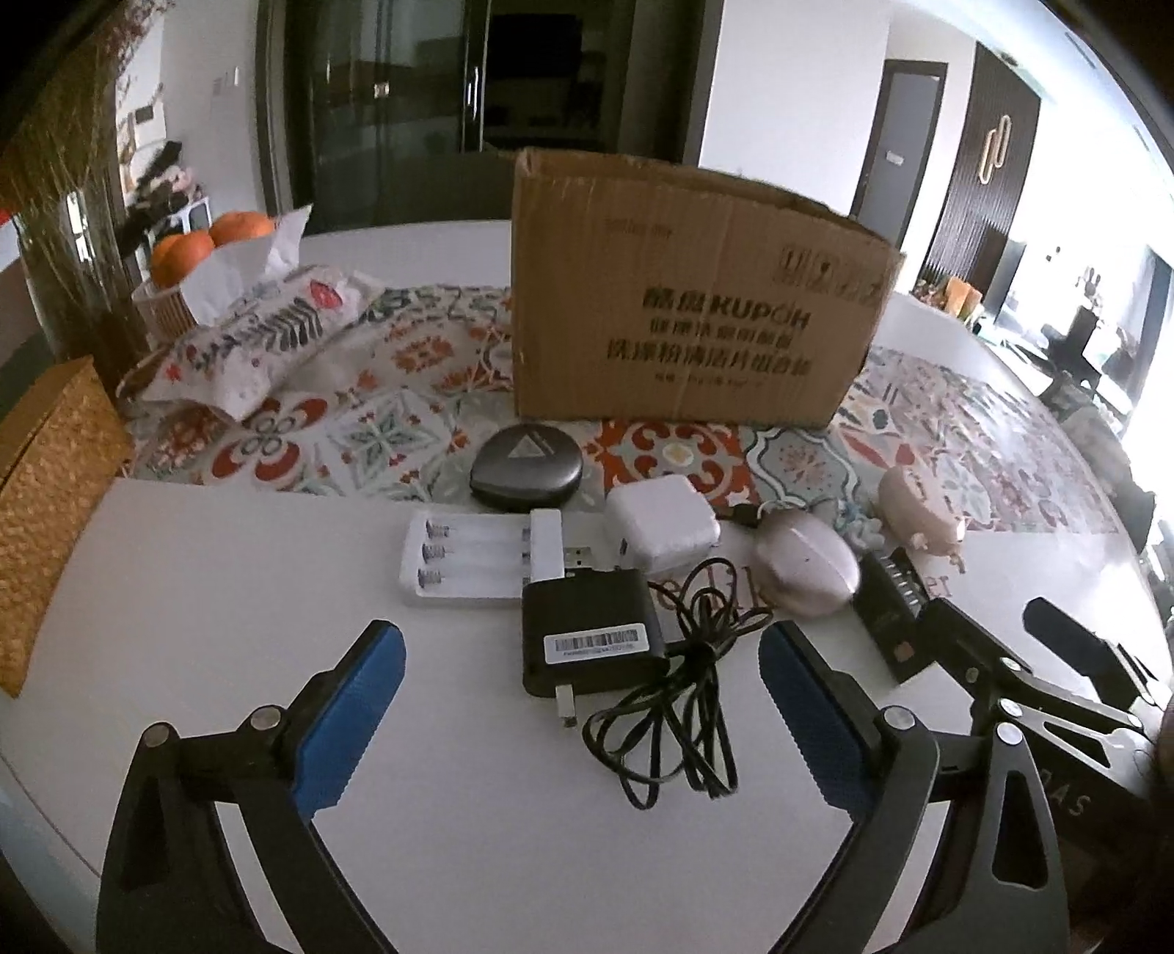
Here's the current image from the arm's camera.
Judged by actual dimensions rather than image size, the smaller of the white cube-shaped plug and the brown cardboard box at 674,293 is the white cube-shaped plug.
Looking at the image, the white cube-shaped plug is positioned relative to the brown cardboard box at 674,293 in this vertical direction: down.
